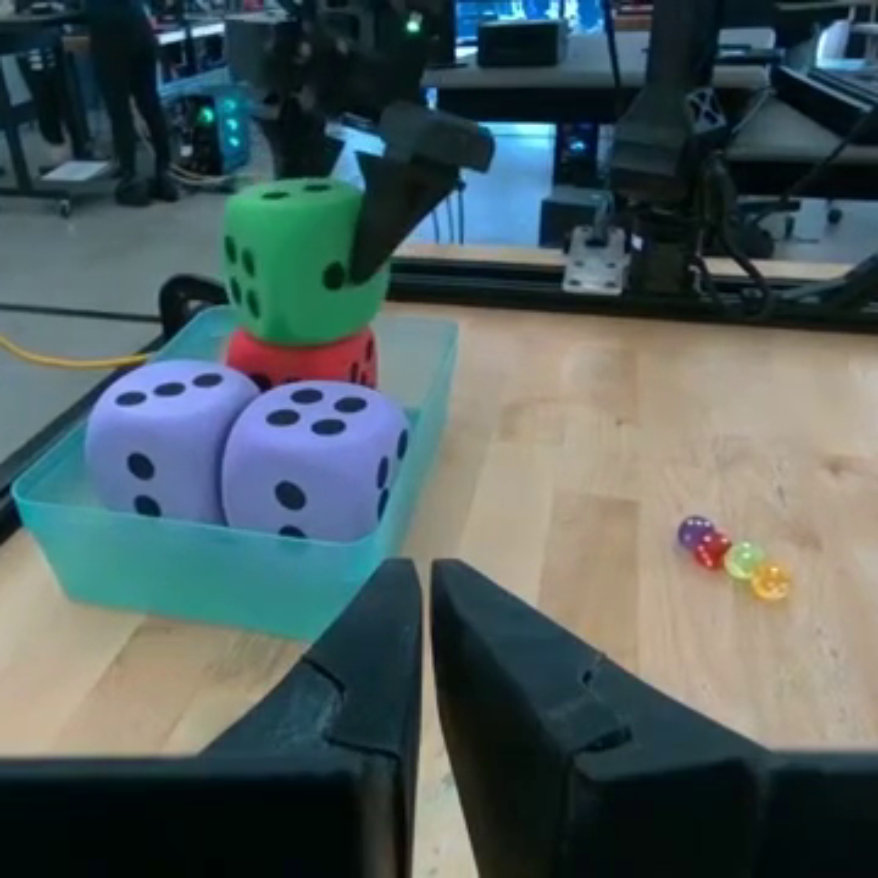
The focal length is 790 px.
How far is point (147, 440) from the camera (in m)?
0.397
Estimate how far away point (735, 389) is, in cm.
57.2
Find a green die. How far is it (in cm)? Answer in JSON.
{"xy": [301, 259], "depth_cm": 43.8}
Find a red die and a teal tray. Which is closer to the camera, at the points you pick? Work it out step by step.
Red die: at (323, 359), depth ≈ 46.8 cm
Teal tray: at (201, 567), depth ≈ 35.9 cm
Comparison: 35.9 < 46.8
Closer to the camera: teal tray
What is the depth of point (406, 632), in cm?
8.2
